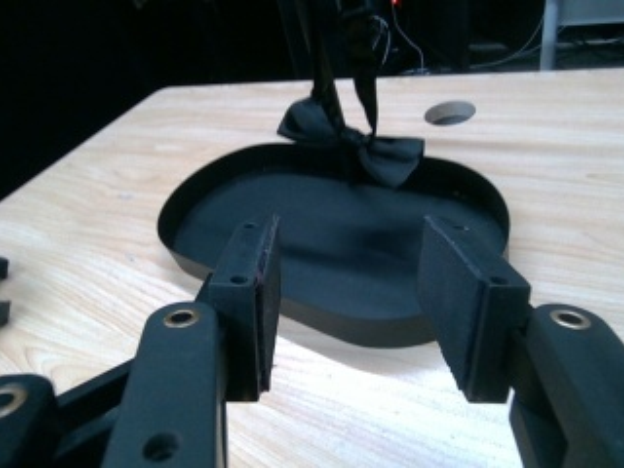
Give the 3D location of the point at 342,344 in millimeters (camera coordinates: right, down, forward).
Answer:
(19, 68, 261)

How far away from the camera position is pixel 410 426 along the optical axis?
21.4 centimetres

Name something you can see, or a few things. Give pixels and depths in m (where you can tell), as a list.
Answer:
- tray (332, 242): 0.327 m
- black bow tie (355, 145)

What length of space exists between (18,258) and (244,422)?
0.363m

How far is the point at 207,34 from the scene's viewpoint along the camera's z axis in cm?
150.3

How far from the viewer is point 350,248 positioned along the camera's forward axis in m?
0.316

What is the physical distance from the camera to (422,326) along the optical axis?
23.2cm

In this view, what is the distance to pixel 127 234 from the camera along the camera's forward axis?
0.429 meters

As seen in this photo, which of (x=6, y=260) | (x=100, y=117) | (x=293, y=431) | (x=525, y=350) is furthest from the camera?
(x=100, y=117)

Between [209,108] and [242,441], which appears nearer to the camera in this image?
[242,441]

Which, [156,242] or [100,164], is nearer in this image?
[156,242]

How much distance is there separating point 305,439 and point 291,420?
0.046 feet

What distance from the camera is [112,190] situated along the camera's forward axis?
51.5 centimetres

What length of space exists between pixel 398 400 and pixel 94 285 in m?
0.290

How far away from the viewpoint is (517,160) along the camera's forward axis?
1.117 ft

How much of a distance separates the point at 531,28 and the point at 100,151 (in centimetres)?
171.7

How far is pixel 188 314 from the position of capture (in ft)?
0.231

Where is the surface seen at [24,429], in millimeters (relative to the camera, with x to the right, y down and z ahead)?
(-34, 23, 50)
